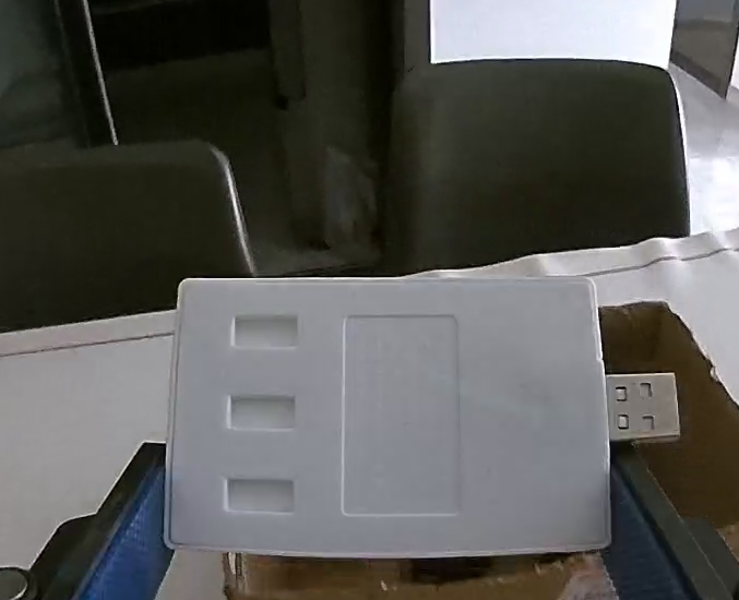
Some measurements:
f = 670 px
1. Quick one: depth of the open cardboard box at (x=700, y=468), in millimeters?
That's 312 mm.
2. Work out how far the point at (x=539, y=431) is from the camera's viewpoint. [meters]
The depth is 0.106 m.
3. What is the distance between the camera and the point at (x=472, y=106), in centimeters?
About 74.8 cm from the camera.
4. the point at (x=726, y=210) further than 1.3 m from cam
yep
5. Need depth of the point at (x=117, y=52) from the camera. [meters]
The camera is 2.411 m from the point at (x=117, y=52).
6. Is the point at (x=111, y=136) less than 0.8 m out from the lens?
nope
